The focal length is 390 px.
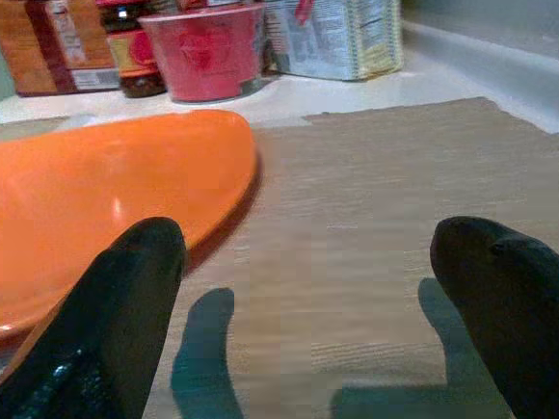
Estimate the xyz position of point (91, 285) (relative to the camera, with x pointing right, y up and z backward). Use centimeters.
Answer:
(-3.3, -1.3, -6.8)

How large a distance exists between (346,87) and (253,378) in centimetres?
33.7

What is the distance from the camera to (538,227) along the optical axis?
159 mm

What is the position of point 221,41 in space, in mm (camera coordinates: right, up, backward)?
(-56, 161, -365)

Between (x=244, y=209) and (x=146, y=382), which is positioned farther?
(x=244, y=209)

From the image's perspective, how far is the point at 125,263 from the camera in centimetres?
7.4

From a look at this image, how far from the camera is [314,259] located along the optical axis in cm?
15.5

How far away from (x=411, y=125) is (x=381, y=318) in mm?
185

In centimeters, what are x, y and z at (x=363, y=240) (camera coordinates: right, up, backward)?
(3.6, -1.3, -16.3)

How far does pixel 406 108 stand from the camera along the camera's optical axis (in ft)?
1.013

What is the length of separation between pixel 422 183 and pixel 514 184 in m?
0.043

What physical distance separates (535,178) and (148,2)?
0.420 metres

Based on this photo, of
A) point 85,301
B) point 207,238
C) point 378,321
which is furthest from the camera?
point 207,238

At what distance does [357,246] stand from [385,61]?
0.320 metres

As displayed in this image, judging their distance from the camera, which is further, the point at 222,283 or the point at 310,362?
the point at 222,283

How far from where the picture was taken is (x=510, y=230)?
8.3cm

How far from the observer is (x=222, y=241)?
0.565 feet

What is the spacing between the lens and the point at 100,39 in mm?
470

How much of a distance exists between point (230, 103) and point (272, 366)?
12.43 inches

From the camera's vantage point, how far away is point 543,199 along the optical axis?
6.90 inches

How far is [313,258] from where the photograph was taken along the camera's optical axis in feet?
0.511

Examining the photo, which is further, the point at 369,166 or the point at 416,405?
the point at 369,166

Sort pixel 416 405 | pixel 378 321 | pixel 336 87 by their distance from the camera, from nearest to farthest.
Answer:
pixel 416 405 < pixel 378 321 < pixel 336 87
